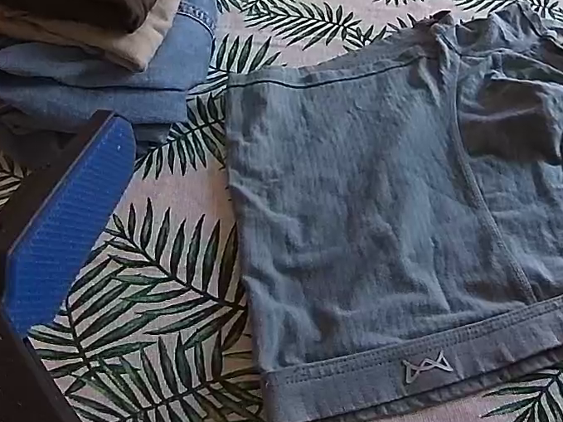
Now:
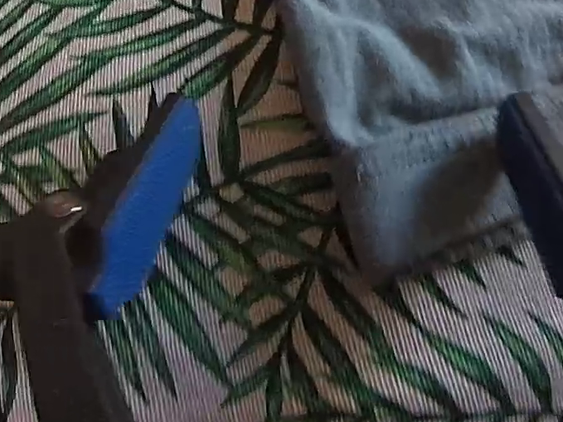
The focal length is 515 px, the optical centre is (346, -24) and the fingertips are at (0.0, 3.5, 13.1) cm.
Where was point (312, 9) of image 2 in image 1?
[262, 299]
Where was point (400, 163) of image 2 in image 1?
[290, 381]
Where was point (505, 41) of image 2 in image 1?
[369, 317]
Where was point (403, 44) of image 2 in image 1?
[310, 319]
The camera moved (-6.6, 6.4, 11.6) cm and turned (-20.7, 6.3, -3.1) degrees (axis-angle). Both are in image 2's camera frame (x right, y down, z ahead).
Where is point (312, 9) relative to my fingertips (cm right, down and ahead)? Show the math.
Match in image 1: (262, 299)
Lens distortion: too large to triangulate
Estimated depth ≈ 14.1 cm
Right of the camera = (x − centre x) × depth ÷ focal length = (312 − 346) × 14.1 ÷ 515 = -0.9 cm
Down from the camera = (y − centre y) × depth ÷ focal length = (9 − (-24)) × 14.1 ÷ 515 = 0.9 cm
From the fingertips = (right, down, depth) − fingertips = (-0.9, 0.9, 14.1) − (0.0, 3.5, 13.1) = (-0.9, -2.6, 1.0) cm
Is that point where the fingertips would close? no
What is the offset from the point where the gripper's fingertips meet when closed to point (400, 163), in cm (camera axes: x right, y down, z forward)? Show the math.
Match in image 1: (290, 381)
Lens distortion: too large to triangulate
Estimated depth ≈ 11.1 cm
Right of the camera ≈ 1.2 cm
Down from the camera ≈ 4.2 cm
From the fingertips = (right, down, depth) − fingertips = (1.2, 4.2, 11.1) − (0.0, 3.5, 13.1) = (1.2, 0.7, -2.0) cm
Is that point where the fingertips would close? yes
